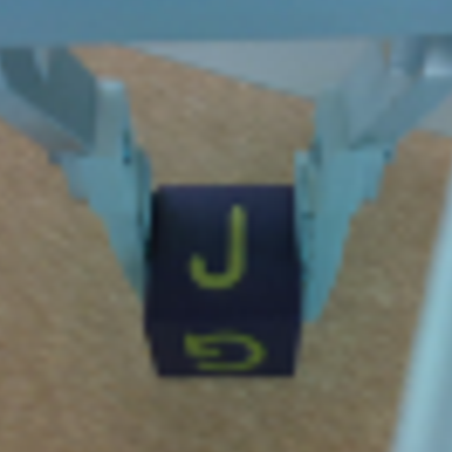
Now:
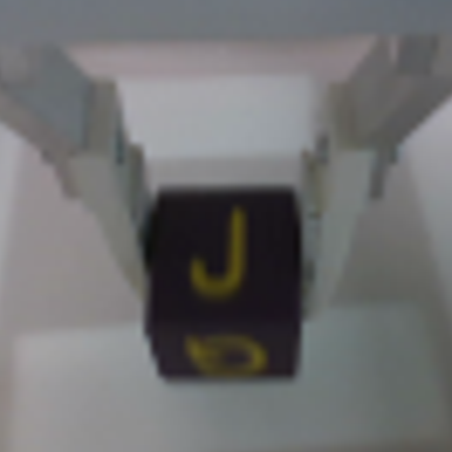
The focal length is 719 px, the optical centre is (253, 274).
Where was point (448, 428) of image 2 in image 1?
out of view
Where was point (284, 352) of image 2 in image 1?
moved
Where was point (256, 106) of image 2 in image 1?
out of view
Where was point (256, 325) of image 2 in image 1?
moved
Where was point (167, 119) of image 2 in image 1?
out of view
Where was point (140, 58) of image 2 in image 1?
out of view
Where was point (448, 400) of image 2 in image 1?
out of view
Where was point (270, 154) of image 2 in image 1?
out of view
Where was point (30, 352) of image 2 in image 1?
out of view
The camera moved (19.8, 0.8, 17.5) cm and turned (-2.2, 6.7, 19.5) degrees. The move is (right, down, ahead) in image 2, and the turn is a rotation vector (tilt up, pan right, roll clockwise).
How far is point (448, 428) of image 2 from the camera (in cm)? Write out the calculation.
In image 1: out of view, so can't triangulate
Depth by eye ≈ 21.0 cm
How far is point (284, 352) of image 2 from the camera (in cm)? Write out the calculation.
In image 1: it moved, so can't triangulate
Depth by eye ≈ 18.4 cm
